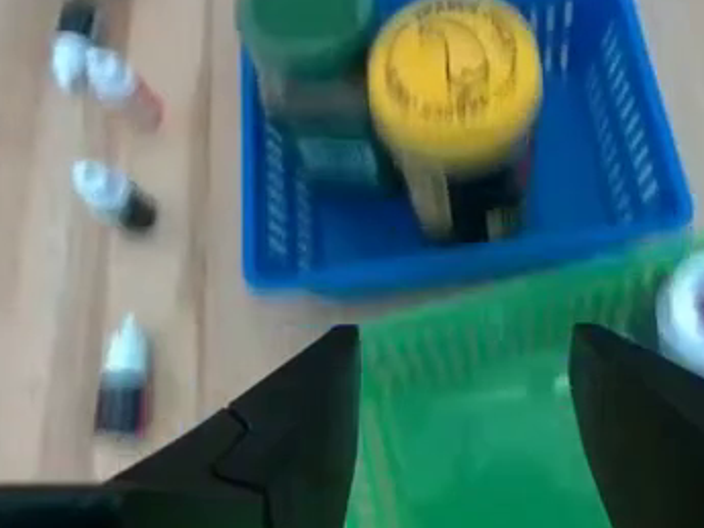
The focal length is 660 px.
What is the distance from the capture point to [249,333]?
28.5cm

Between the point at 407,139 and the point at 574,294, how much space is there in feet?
0.260

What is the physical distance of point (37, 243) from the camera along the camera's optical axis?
0.323 meters

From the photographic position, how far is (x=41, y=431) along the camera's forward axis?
11.41 inches

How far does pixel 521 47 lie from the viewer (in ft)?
0.583

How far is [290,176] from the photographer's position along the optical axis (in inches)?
10.71

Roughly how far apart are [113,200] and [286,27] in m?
0.125

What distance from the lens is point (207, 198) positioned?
0.312m

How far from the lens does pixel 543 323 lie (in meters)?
0.228

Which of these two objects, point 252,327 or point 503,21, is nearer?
point 503,21

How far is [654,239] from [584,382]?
0.128 m

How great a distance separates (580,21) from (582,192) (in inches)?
2.76

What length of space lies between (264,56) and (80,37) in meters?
0.194

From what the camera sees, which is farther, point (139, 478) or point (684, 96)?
point (684, 96)

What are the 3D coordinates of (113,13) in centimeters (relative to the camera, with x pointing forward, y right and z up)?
(36.5, -13.0, 13.7)

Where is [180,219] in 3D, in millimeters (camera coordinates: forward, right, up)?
(311, -79, 21)

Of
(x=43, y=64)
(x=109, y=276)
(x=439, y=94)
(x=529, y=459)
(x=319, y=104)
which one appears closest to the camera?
(x=439, y=94)

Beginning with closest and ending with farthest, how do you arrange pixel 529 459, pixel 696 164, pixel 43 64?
pixel 529 459, pixel 696 164, pixel 43 64

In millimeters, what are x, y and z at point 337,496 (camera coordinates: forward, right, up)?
(86, -2, -30)

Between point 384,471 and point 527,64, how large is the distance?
0.490 feet

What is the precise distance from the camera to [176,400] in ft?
0.923

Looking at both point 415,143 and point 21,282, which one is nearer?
point 415,143

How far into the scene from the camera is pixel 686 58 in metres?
0.285
